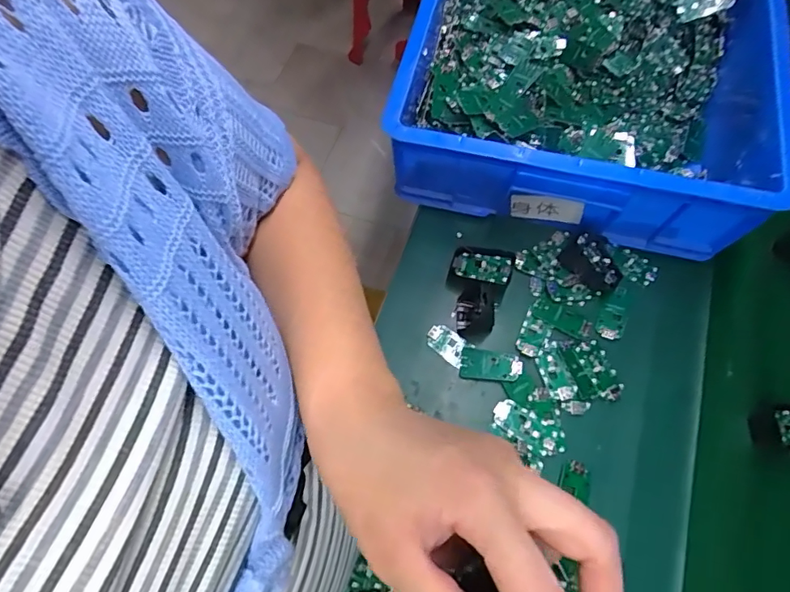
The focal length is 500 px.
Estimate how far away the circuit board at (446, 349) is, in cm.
54.8
